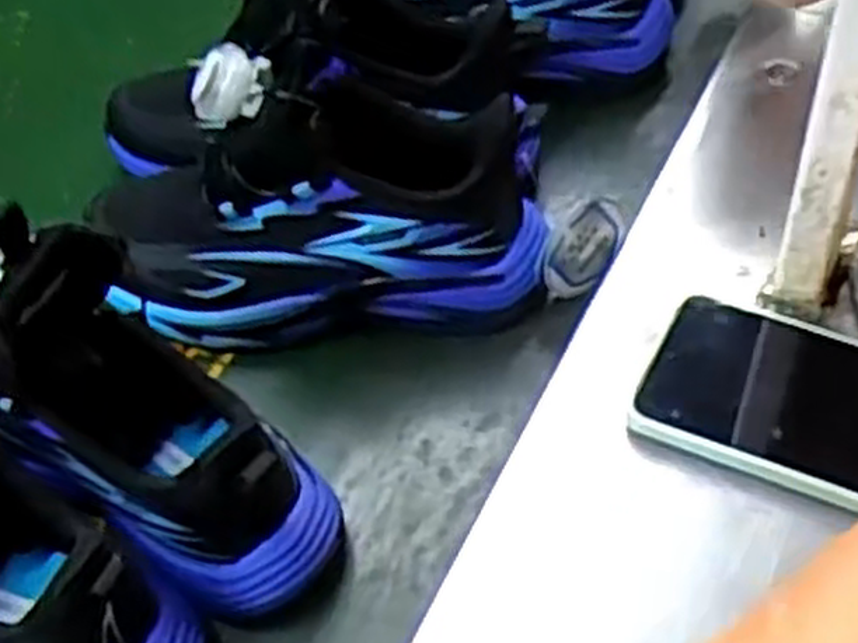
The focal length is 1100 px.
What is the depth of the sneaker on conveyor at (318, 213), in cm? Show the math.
Edges: (91, 222), (534, 172)
True span ≈ 19.8 cm
Apparent span = √((534 - 91)² + (222 - 172)²) = 446 px
Distance from the camera = focal length × true span / apparent span = 1100 × 19.8 / 446 = 48.8 cm
